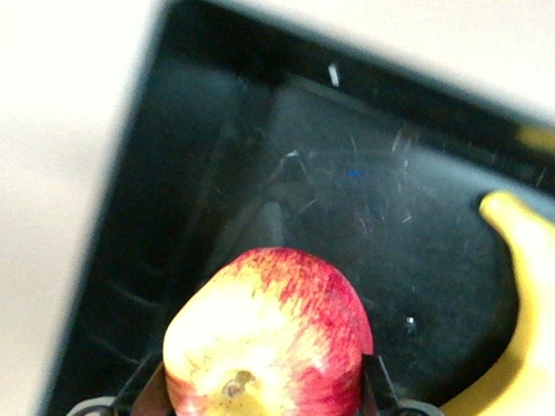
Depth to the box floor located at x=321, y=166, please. roughly 259 mm
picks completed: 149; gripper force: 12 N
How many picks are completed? 149 picks
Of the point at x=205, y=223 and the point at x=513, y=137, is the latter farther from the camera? no
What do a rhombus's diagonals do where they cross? They bisect each other at right angles.
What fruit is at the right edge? Banana
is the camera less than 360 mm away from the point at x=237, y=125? yes
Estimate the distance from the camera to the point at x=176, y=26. roughly 178 mm
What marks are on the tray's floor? Light scratches and small specks
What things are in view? An apple, a banana, a black tray and gripper fingers
